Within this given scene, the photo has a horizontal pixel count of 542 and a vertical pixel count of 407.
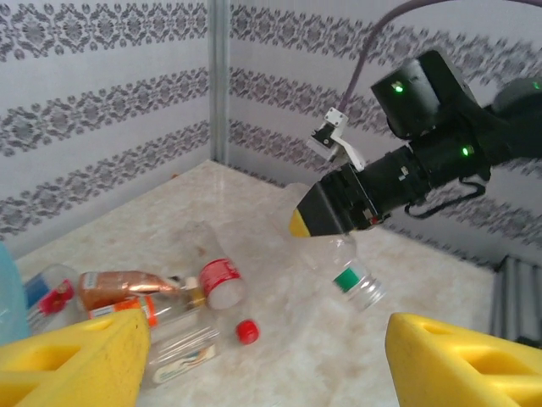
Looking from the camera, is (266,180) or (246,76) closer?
(246,76)

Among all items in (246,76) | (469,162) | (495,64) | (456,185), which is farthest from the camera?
(246,76)

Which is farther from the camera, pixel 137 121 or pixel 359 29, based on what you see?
pixel 137 121

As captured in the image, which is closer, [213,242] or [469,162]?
[469,162]

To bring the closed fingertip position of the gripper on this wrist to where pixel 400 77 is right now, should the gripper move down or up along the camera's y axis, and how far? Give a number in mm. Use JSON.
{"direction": "up", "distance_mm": 146}

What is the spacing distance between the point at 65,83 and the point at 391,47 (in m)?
0.574

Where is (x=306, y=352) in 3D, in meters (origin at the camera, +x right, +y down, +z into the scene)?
(0.057, 0.202, 0.461)

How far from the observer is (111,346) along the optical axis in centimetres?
7.4

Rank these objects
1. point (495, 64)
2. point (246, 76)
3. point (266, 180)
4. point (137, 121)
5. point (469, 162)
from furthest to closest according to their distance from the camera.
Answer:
point (266, 180)
point (246, 76)
point (137, 121)
point (495, 64)
point (469, 162)

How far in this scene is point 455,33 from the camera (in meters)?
0.550

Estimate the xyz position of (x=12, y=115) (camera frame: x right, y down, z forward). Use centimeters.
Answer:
(-38.3, -13.7, 49.8)

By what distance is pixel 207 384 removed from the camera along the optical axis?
16.31 inches

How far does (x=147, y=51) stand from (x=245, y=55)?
0.750ft

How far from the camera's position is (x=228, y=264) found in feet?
1.662

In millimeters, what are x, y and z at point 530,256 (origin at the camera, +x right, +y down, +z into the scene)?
(516, 97, 641)

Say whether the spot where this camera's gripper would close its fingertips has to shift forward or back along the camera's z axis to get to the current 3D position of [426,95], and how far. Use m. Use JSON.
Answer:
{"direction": "forward", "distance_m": 0.190}

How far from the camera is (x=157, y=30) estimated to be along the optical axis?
2.156 feet

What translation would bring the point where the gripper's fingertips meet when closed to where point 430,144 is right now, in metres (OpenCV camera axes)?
(0.147, -0.089, 0.203)

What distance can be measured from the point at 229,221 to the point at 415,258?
1.227 ft

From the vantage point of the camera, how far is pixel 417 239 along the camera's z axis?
29.69 inches

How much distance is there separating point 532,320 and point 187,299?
1.797 ft

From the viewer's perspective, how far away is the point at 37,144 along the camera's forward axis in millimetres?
543

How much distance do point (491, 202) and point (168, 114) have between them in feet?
2.295

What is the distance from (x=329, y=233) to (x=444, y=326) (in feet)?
0.854

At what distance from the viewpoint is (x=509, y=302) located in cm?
56.0

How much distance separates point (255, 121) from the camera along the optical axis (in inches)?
33.61

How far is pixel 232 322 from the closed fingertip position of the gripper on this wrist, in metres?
0.424
